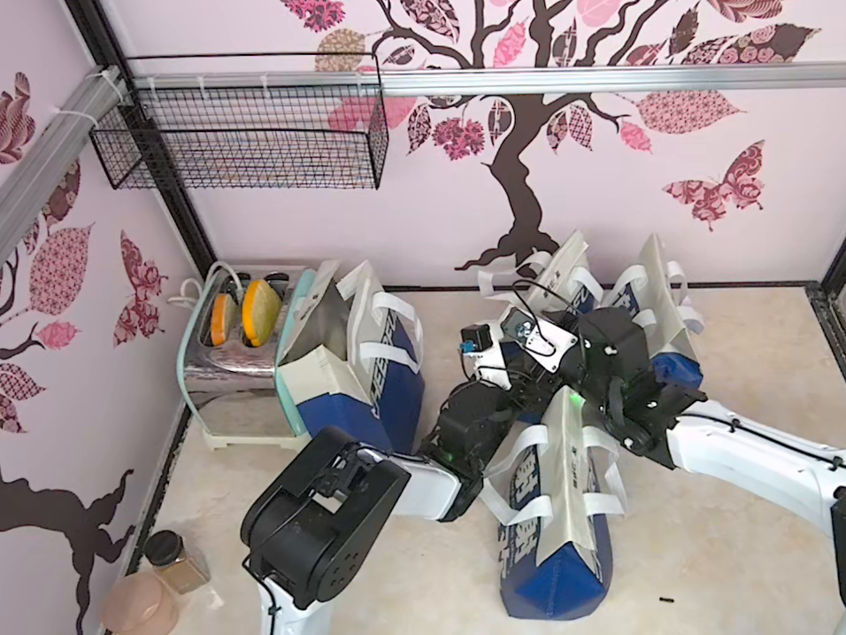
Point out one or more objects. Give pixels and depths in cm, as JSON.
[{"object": "black wire basket", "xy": [199, 122], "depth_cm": 96.1}, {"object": "orange bread slice", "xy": [224, 314], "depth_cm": 92.7}, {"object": "yellow bread slice", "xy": [261, 303], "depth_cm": 94.9}]
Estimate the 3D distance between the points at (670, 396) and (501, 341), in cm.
24.2
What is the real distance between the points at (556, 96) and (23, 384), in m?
0.82
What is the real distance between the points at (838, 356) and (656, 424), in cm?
68.6
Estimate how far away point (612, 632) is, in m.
0.84
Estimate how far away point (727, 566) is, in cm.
89.5
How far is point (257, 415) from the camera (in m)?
0.96
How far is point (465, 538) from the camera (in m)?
0.92
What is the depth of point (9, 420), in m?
0.74
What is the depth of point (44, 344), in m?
0.80
